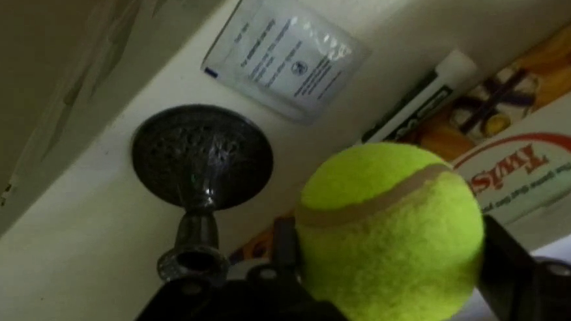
I need to know which is nearer the camera, point (354, 254) or point (468, 144).
=> Point (354, 254).
I want the one farther from the camera, point (448, 23) or point (242, 141).
=> Point (242, 141).
how far away is point (468, 144) from point (242, 141)
No need to be exact.
=> 14 centimeters.
In this picture, how far from the camera is point (440, 194)? No need to be exact.
=> 14 centimeters.
Point (354, 254) is how far from point (440, 194)? No need to be exact.
=> 3 centimeters.
